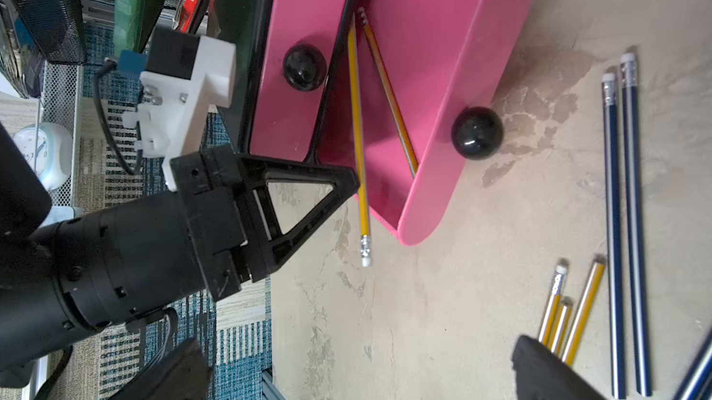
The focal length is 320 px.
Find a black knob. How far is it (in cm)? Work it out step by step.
Location: (304, 62)
Edge pixels: (283, 67), (326, 67)
Apparent span = 326 - 283 = 43 px
True span ≈ 3.1 cm
Depth = focal length * true span / apparent span = 320 * 3.1 / 43 = 23.1 cm
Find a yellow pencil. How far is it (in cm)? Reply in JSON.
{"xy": [352, 29], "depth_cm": 26.6}
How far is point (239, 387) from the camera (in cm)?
75.3
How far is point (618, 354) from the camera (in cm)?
20.2
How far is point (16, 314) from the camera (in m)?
0.134
